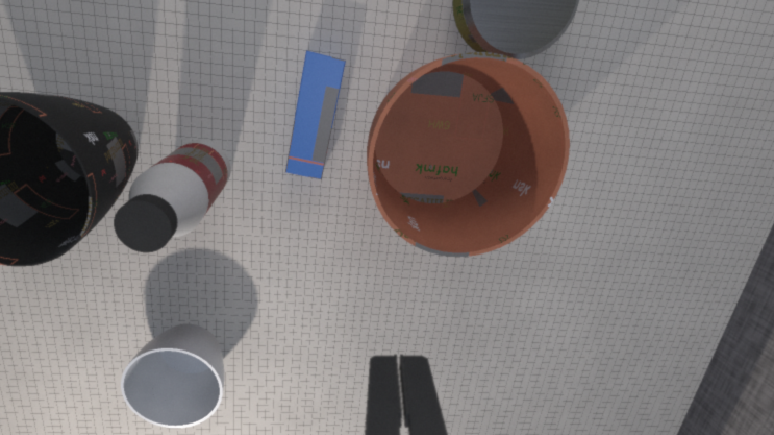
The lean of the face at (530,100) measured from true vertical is 6°.
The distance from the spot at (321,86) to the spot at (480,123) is 13.5 cm.
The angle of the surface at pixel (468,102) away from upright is 90°.
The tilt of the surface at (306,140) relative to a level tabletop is 0°.
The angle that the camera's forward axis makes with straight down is 20°.
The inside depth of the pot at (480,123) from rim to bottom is 8.5 cm.
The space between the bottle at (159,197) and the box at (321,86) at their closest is 4.6 cm.
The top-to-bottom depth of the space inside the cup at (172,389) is 5.7 cm.
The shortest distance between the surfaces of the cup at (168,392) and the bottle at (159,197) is 11.5 cm.
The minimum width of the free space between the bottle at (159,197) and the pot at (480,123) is 10.6 cm.
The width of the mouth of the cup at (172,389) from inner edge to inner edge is 7.9 cm.
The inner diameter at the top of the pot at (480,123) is 13.0 cm.
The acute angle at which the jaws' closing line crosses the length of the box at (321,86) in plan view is 77°.
